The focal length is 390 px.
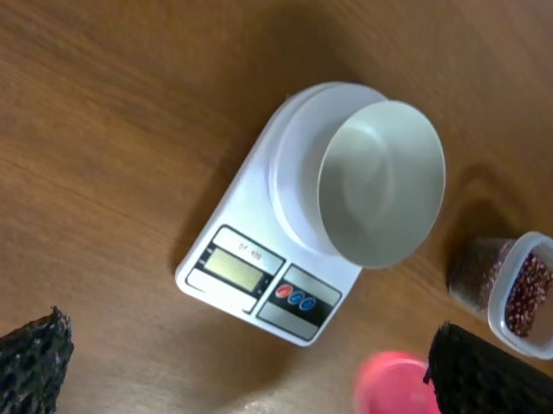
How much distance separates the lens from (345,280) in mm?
357

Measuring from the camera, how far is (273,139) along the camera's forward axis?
0.294 m

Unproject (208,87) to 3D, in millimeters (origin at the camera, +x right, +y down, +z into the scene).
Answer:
(-52, -91, 291)

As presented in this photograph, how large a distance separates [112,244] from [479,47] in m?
0.424

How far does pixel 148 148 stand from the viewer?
277 mm

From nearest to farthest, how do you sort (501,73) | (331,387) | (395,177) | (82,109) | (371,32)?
1. (82,109)
2. (395,177)
3. (371,32)
4. (331,387)
5. (501,73)

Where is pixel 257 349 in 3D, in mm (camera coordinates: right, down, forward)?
(-18, 131, 350)

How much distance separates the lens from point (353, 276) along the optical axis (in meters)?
0.360

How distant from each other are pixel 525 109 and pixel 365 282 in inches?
11.89

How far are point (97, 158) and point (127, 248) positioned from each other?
0.226ft

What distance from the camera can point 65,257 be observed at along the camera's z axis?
0.261 m

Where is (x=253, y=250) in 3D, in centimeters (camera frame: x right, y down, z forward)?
(-1.9, 3.5, 30.8)

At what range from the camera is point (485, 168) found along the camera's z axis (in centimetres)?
46.2

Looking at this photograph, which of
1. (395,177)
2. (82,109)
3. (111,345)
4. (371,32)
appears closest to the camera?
(82,109)

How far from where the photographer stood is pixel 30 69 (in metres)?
0.234

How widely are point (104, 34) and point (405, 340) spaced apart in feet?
1.386

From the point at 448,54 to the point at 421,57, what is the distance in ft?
0.129

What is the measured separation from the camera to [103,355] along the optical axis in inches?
11.21

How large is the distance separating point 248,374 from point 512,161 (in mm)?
404

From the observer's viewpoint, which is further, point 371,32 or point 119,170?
point 371,32

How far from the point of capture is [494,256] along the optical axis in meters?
0.420

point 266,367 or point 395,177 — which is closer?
point 395,177
